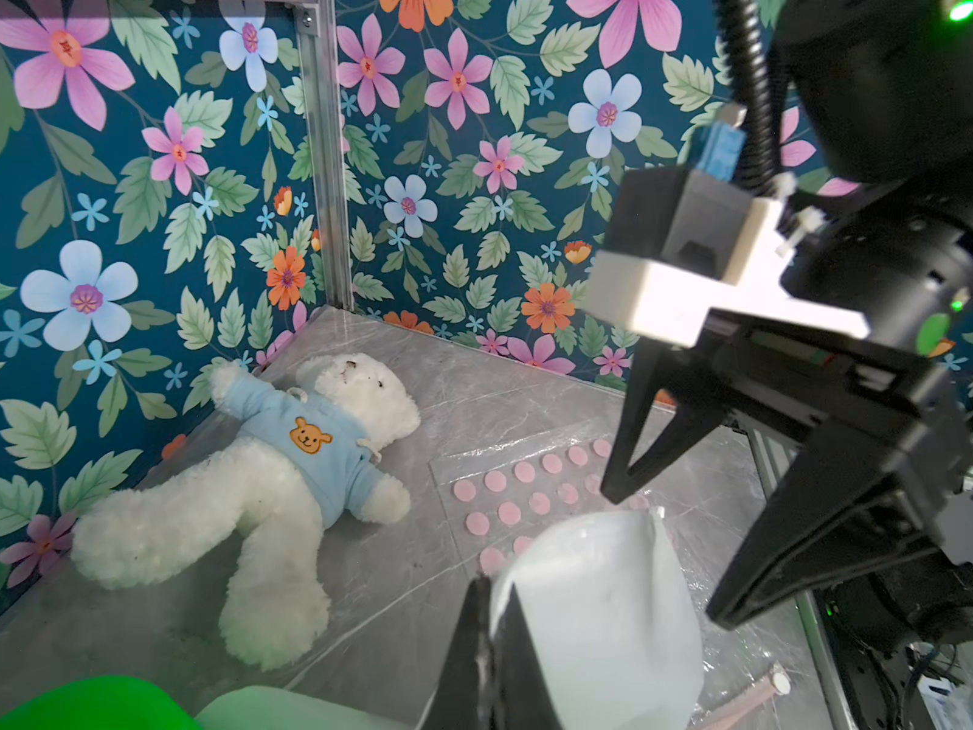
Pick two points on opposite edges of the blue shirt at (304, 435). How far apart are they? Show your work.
Real size ≈ 16.4 cm
Edges: (251, 376), (365, 501)
Size in the image = √((365 − 251)² + (501 − 376)²) = 169 px
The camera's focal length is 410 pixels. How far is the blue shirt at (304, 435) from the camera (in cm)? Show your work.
Depth = focal length × real size / size in the image = 410 × 16.4 / 169 = 39.8 cm
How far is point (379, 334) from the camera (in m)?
0.653
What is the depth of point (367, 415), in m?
0.441
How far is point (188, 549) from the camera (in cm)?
31.1
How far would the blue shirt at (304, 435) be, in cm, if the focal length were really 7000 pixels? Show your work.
Depth = focal length × real size / size in the image = 7000 × 16.4 / 169 = 679.3 cm
